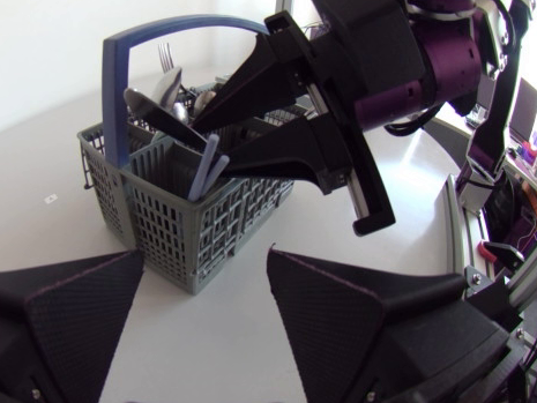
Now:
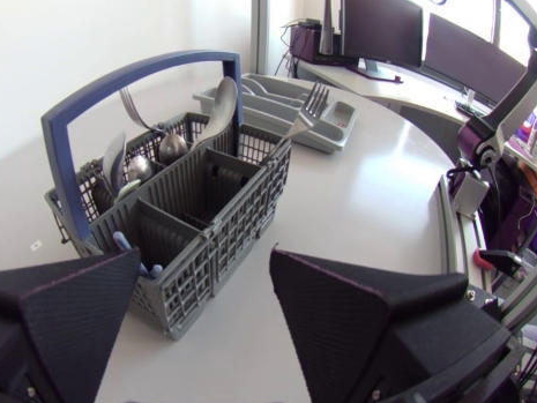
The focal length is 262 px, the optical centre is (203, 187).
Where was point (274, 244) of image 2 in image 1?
[292, 214]
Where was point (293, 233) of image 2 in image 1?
[308, 210]
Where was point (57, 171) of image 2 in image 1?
[111, 94]
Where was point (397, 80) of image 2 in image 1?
hidden
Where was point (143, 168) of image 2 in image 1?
[181, 117]
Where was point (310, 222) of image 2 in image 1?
[325, 199]
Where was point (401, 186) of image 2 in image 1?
[411, 181]
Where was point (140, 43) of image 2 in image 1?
hidden
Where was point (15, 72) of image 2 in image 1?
[42, 38]
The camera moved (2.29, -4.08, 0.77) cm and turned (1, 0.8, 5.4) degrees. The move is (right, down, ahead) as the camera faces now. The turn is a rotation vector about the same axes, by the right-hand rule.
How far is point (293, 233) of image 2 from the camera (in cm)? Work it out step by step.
Match in image 1: (308, 210)
Lens distortion: too large to triangulate
Depth by eye ≈ 32.2 cm
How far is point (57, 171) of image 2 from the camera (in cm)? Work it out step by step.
Match in image 1: (111, 94)
Lens distortion: too large to triangulate
Depth by eye ≈ 13.8 cm
